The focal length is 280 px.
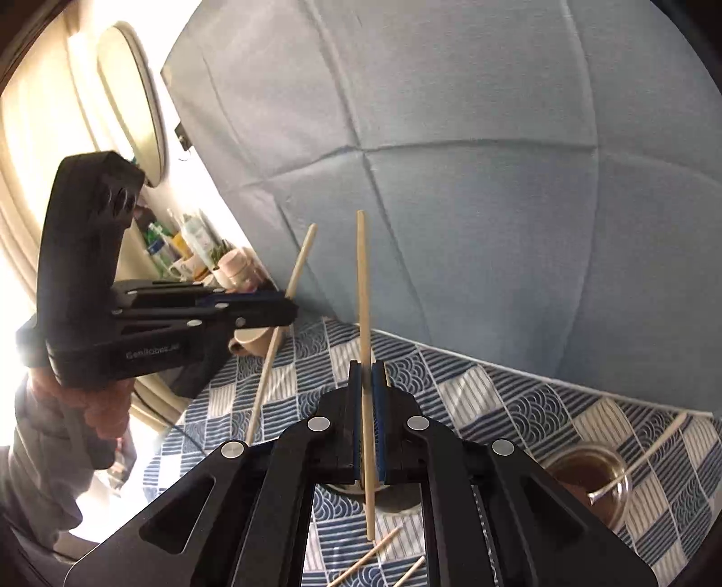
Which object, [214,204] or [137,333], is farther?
[214,204]

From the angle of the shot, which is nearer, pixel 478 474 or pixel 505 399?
pixel 478 474

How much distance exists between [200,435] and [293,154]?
1.702 ft

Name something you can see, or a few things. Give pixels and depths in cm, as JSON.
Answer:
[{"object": "holder", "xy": [397, 499], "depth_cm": 20.5}]

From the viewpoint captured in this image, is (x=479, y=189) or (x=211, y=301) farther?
(x=479, y=189)

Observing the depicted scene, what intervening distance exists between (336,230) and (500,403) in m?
0.318

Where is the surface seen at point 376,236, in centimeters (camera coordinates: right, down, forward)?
(1.8, -7.3, 31.5)

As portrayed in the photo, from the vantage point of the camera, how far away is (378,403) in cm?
9.1

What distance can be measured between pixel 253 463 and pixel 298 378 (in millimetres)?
427

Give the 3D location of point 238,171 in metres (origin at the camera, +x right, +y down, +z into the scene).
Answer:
(-0.196, -0.205, 0.379)

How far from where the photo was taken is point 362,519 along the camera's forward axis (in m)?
0.268

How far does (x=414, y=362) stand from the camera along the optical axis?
1.384 ft

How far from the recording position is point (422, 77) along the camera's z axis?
0.509 feet

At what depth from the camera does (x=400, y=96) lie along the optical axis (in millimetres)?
177

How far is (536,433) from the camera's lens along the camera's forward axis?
0.271 meters

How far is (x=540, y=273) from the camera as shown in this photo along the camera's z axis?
21.7cm

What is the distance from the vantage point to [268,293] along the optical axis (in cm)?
17.4

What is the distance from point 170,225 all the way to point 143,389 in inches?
25.59
